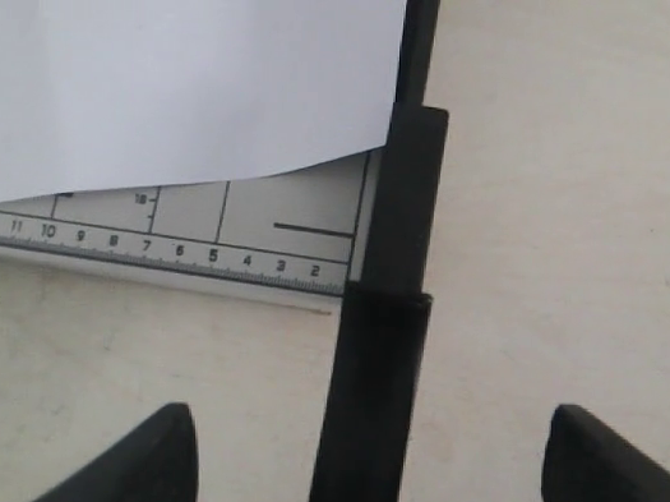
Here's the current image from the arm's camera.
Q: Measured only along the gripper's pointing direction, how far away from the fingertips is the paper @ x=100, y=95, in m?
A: ~0.096 metres.
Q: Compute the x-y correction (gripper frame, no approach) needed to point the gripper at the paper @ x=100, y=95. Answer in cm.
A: Left 8.1 centimetres and up 5.9 centimetres.
